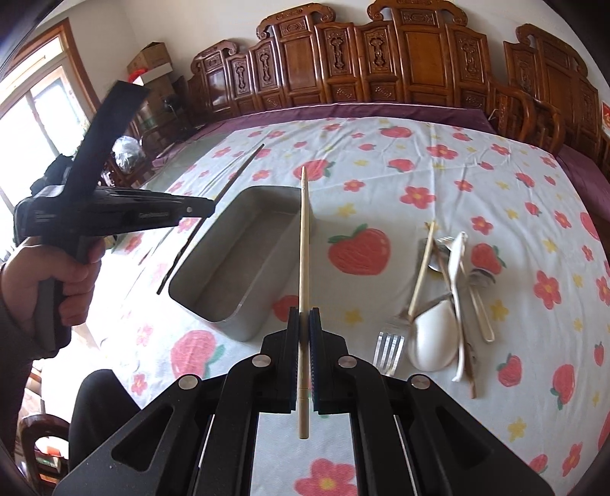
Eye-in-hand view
### Say the depth of the surface at (194, 195). Give it in cm. Answer in a sentence.
The depth is 51.4 centimetres.

### What's the camera's distance to the surface at (226, 241)? Give it in cm. Answer in a sentence.
It's about 33.9 centimetres away.

### Please estimate how far the surface at (226, 241) lies from the surface at (466, 269). Give it in cm. Answer in a sentence.
That's roughly 32.9 centimetres.

### What's the distance to the surface at (450, 291) from the camera position? Give it in cm. Answer in a sentence.
It's 21.9 centimetres away.

### How far back from the lens is the surface at (337, 359)? Give it in cm. Answer in a sentence.
The surface at (337, 359) sits about 8.4 centimetres away.

### Find the depth of the surface at (448, 128). Give it in cm. Tell me briefly.
45.5 centimetres from the camera.

### Assess if the surface at (466, 269) is at a larger distance from the camera than the surface at (410, 134).
No.

